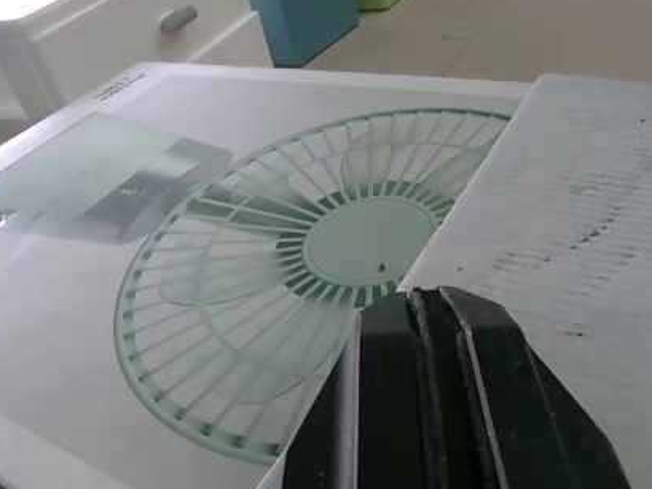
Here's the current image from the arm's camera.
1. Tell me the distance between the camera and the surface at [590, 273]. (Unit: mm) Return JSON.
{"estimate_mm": 113}
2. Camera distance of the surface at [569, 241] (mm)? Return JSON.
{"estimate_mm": 121}
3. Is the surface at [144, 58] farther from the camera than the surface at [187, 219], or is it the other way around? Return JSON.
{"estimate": "surface at [144, 58]"}
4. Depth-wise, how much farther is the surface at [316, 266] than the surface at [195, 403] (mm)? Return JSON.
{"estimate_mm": 21}
